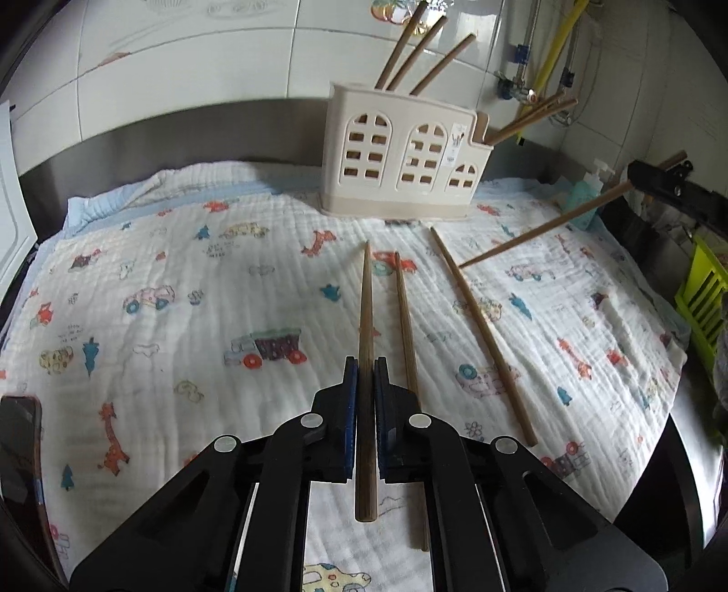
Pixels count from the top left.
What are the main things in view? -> Chopsticks, a plastic holder, a printed cloth, a tiled wall, a pump bottle, a yellow hose, a yellow-green basket and a phone-like dark object.
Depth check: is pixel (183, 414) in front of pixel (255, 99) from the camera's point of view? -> Yes.
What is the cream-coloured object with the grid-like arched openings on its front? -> It is a plastic utensil holder with chopsticks standing in it.
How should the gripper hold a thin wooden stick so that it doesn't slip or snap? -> Close the jaws gently but firmly around the middle of the stick, keeping it square between them.
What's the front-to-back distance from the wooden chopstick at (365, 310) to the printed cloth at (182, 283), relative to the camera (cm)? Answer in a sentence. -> From the camera, the printed cloth at (182, 283) is more distant than the wooden chopstick at (365, 310) by 3.7 centimetres.
